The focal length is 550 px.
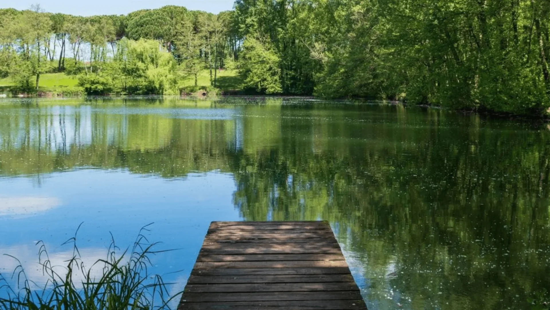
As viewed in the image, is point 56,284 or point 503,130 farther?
point 503,130

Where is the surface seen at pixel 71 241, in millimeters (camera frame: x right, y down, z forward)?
(-2579, 1095, 7016)

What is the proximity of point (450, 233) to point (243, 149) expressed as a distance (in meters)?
9.74

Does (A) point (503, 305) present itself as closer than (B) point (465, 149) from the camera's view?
Yes

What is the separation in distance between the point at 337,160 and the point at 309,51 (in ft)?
150

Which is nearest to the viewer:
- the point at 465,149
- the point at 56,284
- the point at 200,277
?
the point at 56,284

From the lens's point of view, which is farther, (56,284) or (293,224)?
(293,224)

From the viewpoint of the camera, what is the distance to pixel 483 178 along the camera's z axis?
38.2 ft

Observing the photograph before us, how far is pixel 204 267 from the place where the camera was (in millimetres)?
5012

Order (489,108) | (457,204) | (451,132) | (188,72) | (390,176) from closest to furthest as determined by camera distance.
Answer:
(457,204)
(390,176)
(451,132)
(489,108)
(188,72)

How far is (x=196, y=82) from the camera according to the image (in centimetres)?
6900

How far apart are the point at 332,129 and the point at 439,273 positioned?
17.2m

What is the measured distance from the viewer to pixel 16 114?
96.6 ft

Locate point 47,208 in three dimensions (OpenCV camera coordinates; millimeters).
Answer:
(-3667, 857, 8930)

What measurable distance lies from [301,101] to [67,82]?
32808 mm

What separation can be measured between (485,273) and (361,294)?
155cm

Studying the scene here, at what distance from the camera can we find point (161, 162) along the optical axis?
1400 cm

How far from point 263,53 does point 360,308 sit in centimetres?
5881

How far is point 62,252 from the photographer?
6.58m

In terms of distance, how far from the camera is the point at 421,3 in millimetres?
31391

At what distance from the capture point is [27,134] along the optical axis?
1977 centimetres

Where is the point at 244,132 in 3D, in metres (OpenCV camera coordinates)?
(-1.17, -0.86, 21.42)

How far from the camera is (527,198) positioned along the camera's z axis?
9750mm
